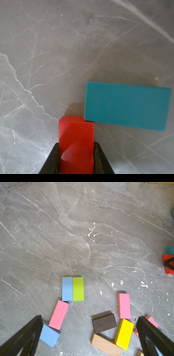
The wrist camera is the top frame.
How far does the teal block at column 127, row 105 sit to either side of the jaws? Roughly is fine. 0.04 meters to the right
How far are the tips of the gripper jaws from the red block at column 76, row 132? Roughly is fine. 0.03 meters
